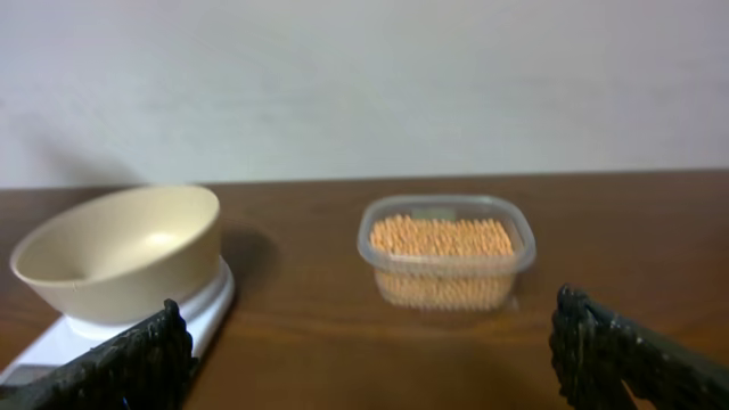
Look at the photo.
If this picture were projected onto a screen, which side would the bowl @ x=120, y=255 be on for the audience in front: left or right? -> left
To get the bowl @ x=120, y=255 more centred, should the arm rotate the camera a bit left? -> yes
With pixel columns counted from the left edge, is the centre column minus the scale @ x=72, y=336's column negative or positive? -> positive
